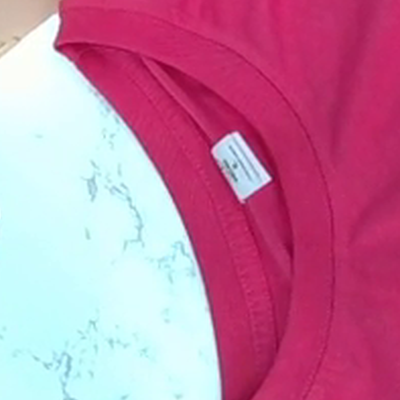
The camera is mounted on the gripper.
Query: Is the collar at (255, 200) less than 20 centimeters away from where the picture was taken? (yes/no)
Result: No
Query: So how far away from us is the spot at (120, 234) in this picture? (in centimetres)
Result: 37.7
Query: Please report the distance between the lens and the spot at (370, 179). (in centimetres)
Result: 33.4
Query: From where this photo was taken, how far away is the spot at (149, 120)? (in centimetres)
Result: 36.7
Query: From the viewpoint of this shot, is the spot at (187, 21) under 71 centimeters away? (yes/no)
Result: Yes
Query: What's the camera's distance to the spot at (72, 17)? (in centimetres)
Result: 36.6
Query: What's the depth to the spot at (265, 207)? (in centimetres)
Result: 34.6
